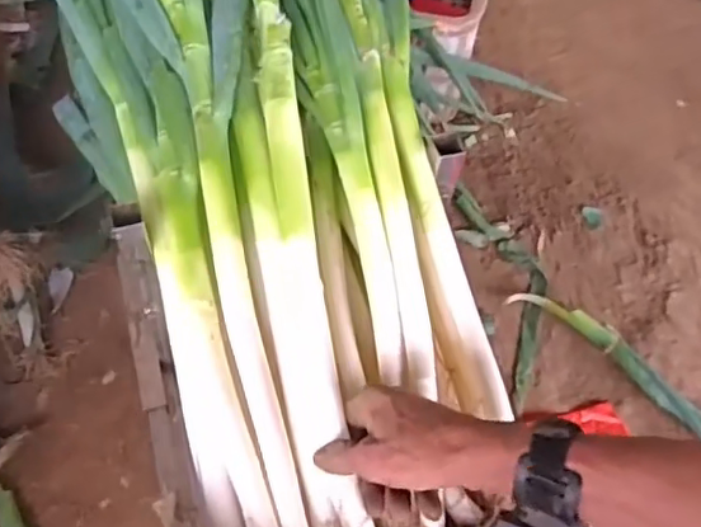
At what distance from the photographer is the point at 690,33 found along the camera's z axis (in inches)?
49.86

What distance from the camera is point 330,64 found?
60.9cm

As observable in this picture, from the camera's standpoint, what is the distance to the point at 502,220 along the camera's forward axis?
1.103 m

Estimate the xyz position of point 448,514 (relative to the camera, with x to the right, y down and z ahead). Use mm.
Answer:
(71, 186, 556)

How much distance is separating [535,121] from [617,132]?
0.127 metres

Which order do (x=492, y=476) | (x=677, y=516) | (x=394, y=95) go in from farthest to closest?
(x=394, y=95), (x=492, y=476), (x=677, y=516)

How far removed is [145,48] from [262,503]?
38.9cm

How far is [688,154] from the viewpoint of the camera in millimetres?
1121

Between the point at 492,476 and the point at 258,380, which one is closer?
the point at 492,476

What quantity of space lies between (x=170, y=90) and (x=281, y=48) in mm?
102

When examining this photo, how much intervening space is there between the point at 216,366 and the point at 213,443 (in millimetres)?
57

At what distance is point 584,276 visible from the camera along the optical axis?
3.507ft

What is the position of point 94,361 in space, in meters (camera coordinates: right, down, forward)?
(-0.347, 0.130, 0.943)

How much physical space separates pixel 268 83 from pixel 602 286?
25.88 inches

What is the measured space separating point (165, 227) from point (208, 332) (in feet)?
0.312

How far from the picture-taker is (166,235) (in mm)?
573

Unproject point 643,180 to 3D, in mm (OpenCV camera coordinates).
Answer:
(436, -128, 1111)

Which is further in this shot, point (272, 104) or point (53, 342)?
point (53, 342)

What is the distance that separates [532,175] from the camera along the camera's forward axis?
3.781 feet

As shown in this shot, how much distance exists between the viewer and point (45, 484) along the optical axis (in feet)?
2.847

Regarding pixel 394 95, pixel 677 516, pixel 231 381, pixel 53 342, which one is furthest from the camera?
pixel 53 342

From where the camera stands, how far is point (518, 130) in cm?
118.5

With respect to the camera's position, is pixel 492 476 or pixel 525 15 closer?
pixel 492 476
